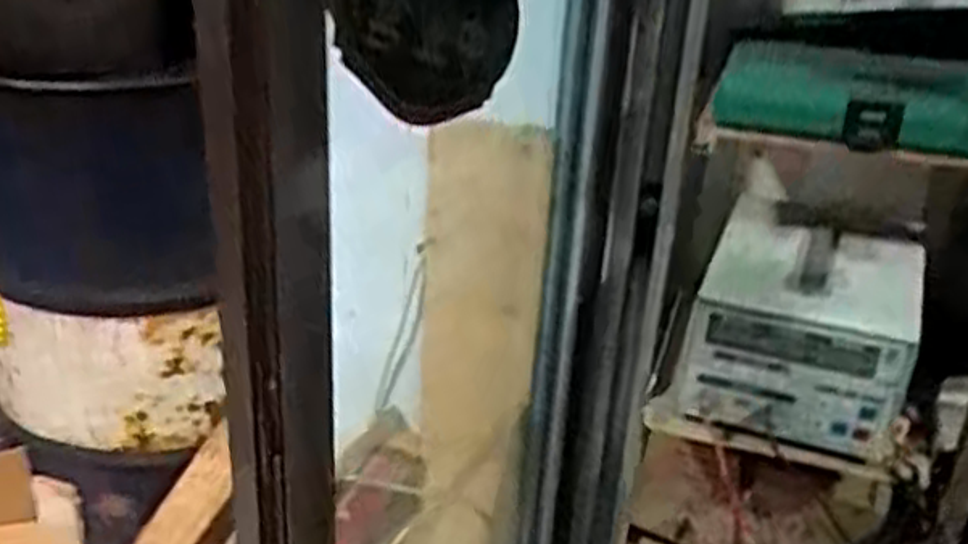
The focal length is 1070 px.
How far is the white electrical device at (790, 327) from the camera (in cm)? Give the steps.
Edges: (845, 232), (786, 443)
Physical span ≈ 24.1 cm
Span in the image = √((845 − 786)² + (443 − 232)²) = 219 px
Depth = focal length × physical span ÷ span in the image = 1070 × 24.1 ÷ 219 = 117.7 cm
